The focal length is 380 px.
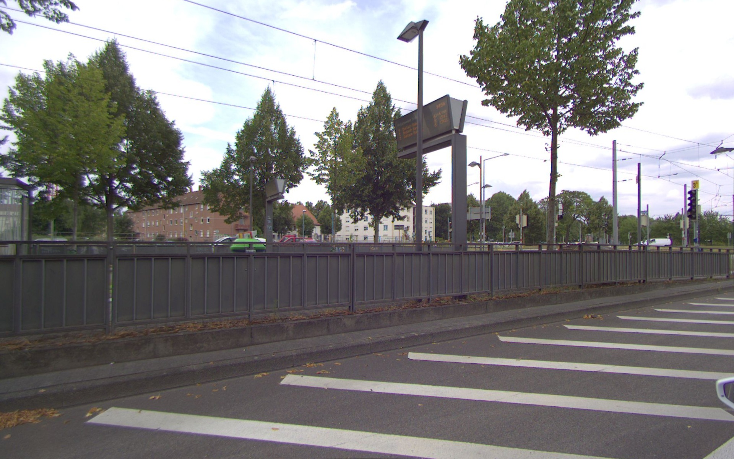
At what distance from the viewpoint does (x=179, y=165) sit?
24.1m

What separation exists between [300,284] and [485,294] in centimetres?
349

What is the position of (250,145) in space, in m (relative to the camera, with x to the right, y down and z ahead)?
(-8.44, -5.89, 26.61)

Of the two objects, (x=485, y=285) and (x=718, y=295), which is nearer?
(x=485, y=285)

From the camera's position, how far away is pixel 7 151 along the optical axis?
20.4 m

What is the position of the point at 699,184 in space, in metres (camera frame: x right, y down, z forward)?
(15.45, -2.16, 17.65)

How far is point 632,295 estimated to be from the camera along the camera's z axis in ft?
26.8

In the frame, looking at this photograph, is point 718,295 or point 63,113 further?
point 63,113

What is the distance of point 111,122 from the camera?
13440 mm

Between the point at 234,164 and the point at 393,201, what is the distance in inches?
607

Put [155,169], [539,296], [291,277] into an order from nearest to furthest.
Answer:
[291,277] < [539,296] < [155,169]

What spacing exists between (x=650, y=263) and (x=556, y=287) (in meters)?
4.28

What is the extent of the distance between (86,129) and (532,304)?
47.6ft

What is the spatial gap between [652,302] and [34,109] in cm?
1865

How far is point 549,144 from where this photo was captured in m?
8.53

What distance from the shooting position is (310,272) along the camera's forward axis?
16.5 ft

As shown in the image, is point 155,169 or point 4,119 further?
point 155,169

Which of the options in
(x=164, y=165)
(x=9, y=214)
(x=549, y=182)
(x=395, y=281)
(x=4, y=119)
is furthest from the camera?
(x=164, y=165)

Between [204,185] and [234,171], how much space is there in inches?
89.4

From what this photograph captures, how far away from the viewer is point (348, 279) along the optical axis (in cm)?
531

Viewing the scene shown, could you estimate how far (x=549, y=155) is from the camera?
8.56 m

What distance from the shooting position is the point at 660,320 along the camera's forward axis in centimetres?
658

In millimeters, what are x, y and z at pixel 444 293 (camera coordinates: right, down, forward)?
(1247, 995, 6337)
